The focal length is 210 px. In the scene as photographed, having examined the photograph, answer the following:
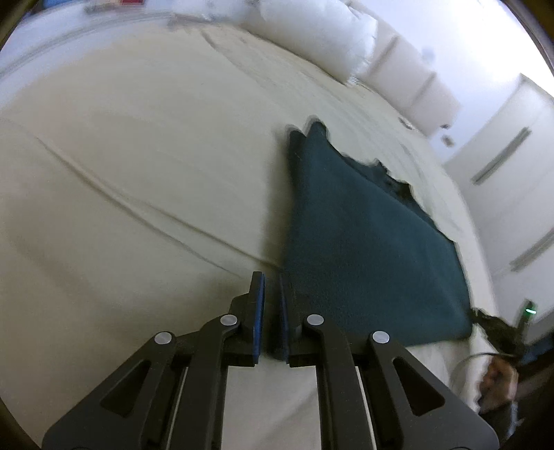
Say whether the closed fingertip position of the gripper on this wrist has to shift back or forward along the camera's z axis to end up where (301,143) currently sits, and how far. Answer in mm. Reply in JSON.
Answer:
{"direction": "forward", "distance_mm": 113}

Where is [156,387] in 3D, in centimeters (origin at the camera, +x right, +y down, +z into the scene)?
(-3.3, 4.7, 4.0)

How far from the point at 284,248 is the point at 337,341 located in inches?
4.23

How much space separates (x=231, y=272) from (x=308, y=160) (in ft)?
0.488

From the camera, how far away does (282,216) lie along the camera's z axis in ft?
0.600

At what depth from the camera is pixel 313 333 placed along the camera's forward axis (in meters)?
0.070

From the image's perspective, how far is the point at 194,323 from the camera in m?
0.110

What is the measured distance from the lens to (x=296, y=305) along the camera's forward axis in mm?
88

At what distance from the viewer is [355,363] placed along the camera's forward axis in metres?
0.061

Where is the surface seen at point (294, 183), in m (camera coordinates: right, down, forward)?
(0.021, -0.040, 0.213)

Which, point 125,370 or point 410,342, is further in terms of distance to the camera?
point 410,342

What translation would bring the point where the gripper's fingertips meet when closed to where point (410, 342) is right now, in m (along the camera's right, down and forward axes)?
(0.161, 0.105, 0.054)

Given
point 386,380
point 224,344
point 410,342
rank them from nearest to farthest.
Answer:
point 386,380 < point 224,344 < point 410,342

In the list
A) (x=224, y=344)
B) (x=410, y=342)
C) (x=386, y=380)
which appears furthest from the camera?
(x=410, y=342)

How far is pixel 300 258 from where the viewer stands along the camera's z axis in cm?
16.2

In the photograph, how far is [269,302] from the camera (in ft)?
0.452

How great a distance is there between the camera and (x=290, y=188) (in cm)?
20.8

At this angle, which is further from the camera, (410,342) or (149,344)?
(410,342)

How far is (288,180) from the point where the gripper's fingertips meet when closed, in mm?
114

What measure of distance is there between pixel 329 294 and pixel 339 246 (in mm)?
49

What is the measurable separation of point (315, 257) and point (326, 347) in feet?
0.364

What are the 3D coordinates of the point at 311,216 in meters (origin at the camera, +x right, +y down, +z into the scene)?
(0.034, -0.006, 0.188)

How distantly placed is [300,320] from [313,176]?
16.7 cm

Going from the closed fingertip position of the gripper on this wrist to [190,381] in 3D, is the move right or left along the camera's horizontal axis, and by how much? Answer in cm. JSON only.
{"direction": "left", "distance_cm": 2.3}

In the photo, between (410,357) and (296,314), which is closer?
(410,357)

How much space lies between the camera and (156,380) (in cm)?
4.2

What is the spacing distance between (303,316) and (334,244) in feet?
0.380
